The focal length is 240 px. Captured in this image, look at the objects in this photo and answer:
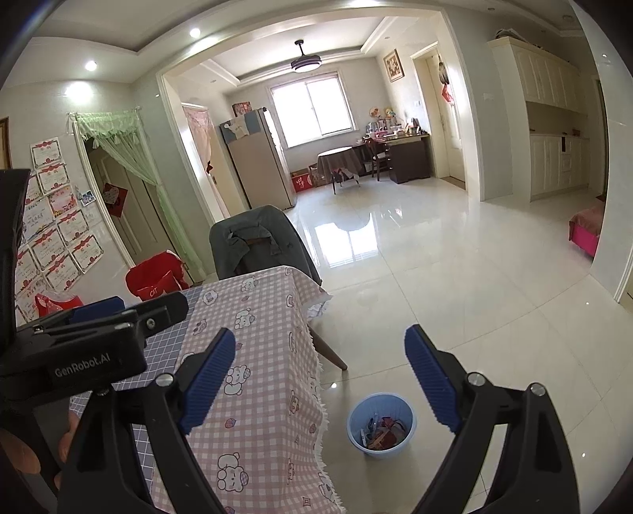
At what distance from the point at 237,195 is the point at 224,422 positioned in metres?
3.519

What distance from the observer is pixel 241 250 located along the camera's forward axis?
4.616 feet

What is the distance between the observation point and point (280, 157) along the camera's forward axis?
3.700 m

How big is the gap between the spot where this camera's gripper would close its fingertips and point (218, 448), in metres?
0.403

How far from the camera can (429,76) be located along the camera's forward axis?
2604 millimetres

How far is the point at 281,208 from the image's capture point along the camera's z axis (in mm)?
3994

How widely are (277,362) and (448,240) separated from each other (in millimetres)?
1949

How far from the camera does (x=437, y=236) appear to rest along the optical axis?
2.039 metres

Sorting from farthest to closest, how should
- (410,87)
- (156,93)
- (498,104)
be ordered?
(410,87)
(498,104)
(156,93)

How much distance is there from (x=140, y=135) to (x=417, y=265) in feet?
9.454

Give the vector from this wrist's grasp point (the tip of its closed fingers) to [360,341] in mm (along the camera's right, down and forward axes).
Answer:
(240, 400, 1214)

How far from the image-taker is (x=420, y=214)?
2525 mm

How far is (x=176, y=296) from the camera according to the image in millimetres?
127

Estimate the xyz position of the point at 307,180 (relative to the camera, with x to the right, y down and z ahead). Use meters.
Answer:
(-0.220, -1.681, 4.634)

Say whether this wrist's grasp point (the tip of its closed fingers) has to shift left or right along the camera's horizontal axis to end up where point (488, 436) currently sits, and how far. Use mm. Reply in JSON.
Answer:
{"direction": "right", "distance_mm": 57}

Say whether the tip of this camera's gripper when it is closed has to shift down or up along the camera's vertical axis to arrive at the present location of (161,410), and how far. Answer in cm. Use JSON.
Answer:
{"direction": "down", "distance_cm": 1.8}

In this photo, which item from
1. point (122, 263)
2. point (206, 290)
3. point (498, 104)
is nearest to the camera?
point (206, 290)

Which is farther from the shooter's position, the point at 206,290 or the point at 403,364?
the point at 403,364

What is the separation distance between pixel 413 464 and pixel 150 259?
1724mm

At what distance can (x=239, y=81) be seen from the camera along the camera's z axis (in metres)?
3.464

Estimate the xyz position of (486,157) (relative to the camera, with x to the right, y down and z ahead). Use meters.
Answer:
(1.978, -1.263, 2.156)

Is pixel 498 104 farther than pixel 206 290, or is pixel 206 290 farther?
pixel 498 104

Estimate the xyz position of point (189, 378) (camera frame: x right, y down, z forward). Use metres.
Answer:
(-0.056, 0.049, 0.086)

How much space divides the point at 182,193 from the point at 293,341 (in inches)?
91.34

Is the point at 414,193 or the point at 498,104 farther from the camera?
the point at 414,193

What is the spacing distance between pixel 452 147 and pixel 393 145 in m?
0.959

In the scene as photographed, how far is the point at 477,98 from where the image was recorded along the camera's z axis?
1.790 meters
